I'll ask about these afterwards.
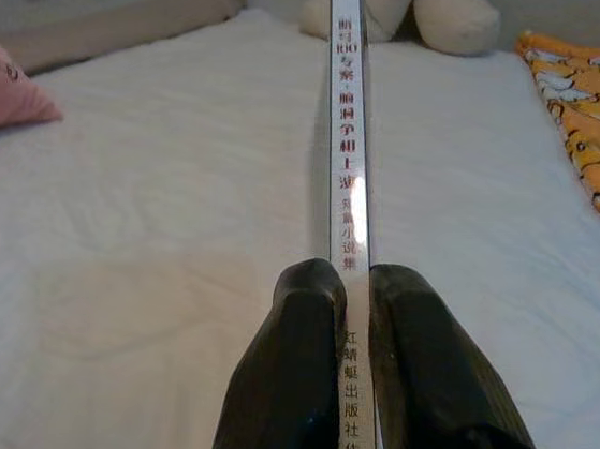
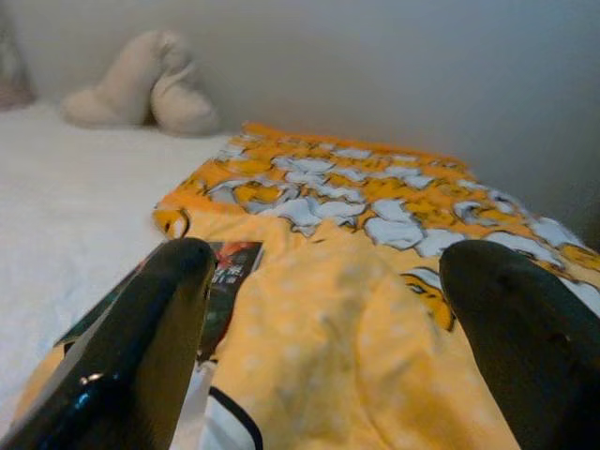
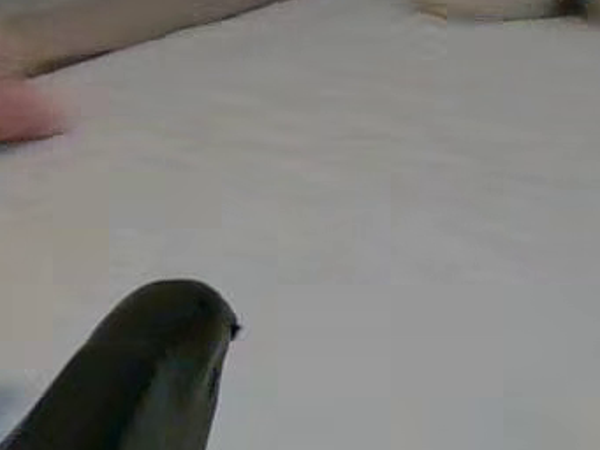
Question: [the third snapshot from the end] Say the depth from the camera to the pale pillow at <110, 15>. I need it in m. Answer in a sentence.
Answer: The range from the camera to the pale pillow at <110, 15> is 0.858 metres.

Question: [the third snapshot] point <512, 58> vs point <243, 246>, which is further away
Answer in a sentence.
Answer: Seen from the camera, of point <512, 58> and point <243, 246> the further one is point <512, 58>.

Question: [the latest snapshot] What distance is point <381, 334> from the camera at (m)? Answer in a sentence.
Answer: The range from the camera to point <381, 334> is 0.417 metres.

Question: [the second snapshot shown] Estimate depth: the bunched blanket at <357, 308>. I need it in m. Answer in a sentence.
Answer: The camera sees the bunched blanket at <357, 308> at a depth of 0.318 metres.

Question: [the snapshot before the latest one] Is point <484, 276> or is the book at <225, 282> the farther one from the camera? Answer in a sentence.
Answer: Out of point <484, 276> and the book at <225, 282>, the one further from the camera is the book at <225, 282>.

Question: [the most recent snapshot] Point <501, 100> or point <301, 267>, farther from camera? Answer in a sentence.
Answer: When point <501, 100> and point <301, 267> are compared by camera distance, the farther is point <501, 100>.

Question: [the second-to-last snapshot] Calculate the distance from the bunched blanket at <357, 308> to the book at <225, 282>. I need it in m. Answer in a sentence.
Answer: distance from the bunched blanket at <357, 308> to the book at <225, 282> is roughly 0.156 metres

